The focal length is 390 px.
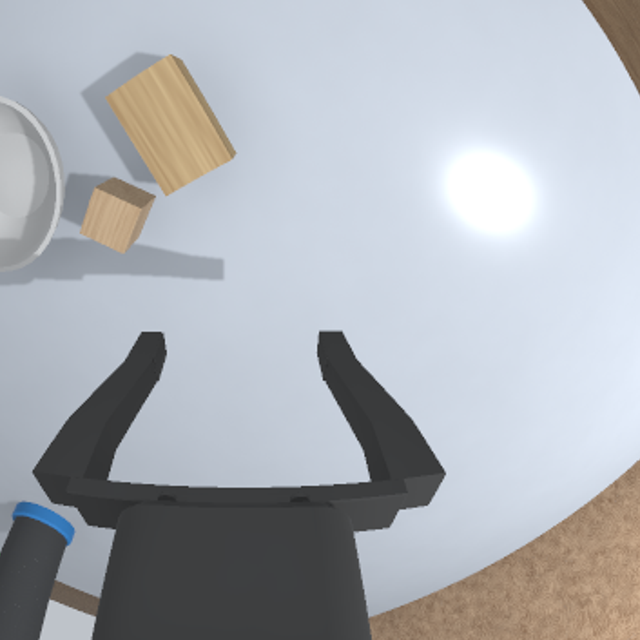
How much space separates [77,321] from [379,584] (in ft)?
1.934

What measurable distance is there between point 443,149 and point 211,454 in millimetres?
288

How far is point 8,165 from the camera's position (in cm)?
16.2

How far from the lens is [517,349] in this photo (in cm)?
28.1

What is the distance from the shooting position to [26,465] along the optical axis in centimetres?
30.8

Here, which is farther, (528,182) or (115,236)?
(528,182)

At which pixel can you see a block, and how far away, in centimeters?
(171,124), 15.3 centimeters

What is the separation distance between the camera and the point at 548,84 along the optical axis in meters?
0.179

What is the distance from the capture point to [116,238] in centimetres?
17.5

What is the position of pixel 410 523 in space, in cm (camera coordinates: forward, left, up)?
(40.8, -11.5, -23.7)

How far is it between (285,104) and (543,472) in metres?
0.464

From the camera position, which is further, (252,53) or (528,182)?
(528,182)

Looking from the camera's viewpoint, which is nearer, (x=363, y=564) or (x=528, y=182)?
(x=528, y=182)

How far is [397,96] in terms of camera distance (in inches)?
7.11

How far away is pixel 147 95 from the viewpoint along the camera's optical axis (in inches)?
5.65

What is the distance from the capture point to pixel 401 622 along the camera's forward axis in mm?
591

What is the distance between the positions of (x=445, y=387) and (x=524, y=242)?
0.125 m

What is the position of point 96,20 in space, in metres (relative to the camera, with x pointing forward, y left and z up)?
(0.135, 0.109, 0.160)

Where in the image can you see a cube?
(116, 214)
